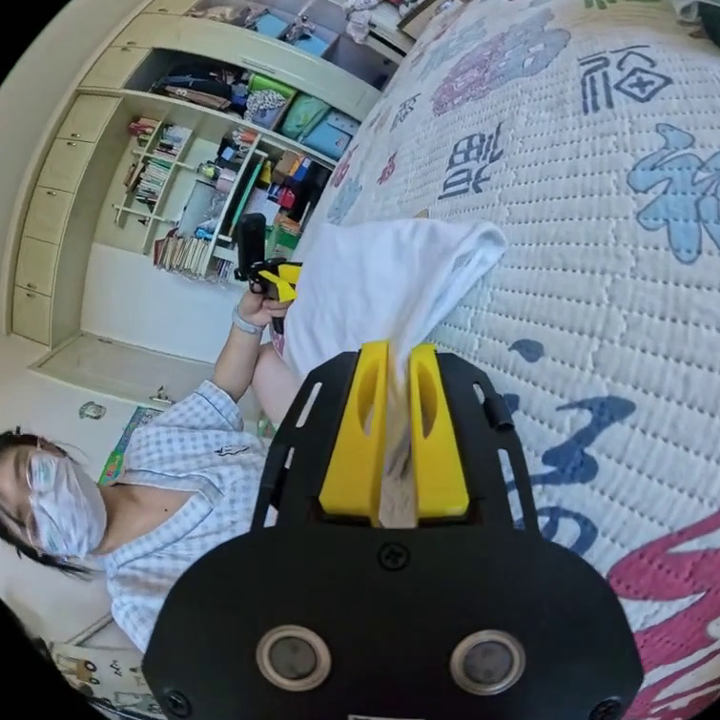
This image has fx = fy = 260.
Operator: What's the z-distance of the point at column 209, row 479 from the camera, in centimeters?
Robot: 31.8 cm
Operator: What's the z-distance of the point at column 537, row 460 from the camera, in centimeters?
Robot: 9.0 cm
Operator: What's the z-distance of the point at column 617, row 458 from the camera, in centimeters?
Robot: 6.2 cm
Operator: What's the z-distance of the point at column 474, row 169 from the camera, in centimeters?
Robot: 15.3 cm
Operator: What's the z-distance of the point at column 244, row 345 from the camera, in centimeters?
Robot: 51.8 cm
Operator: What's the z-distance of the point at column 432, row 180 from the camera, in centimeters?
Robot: 20.0 cm
